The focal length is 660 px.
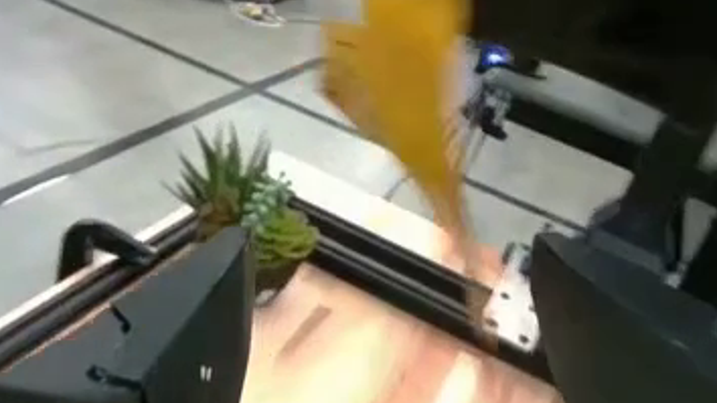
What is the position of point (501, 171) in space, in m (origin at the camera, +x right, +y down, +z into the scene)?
(0.652, -0.145, 3.029)

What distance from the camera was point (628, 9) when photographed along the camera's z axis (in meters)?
0.108

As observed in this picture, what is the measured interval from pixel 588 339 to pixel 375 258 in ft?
1.969

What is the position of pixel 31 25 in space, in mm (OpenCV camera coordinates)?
(-1679, -903, 3242)

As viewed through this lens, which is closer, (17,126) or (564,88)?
(564,88)

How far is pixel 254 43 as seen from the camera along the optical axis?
3.811m

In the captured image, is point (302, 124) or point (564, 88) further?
point (302, 124)

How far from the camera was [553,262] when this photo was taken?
9.8cm

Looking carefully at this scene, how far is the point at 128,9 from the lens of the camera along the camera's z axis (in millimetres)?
3804

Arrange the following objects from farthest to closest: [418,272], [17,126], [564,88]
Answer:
[17,126] → [564,88] → [418,272]

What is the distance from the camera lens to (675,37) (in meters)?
0.119

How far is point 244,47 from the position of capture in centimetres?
370.5

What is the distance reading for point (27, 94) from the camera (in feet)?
8.653

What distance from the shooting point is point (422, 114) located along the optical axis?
0.087 metres

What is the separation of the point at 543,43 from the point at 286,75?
3.490 metres

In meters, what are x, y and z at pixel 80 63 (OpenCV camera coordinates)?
(-1.317, -0.651, 3.015)

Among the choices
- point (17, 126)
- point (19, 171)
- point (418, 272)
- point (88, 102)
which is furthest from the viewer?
point (88, 102)

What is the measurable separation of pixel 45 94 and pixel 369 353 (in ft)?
8.349

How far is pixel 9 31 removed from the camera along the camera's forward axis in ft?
10.239

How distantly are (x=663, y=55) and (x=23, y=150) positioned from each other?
2491mm

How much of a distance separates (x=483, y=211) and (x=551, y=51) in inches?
101.97

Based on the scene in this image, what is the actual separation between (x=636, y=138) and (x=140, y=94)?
2494 millimetres

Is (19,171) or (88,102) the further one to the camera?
(88,102)
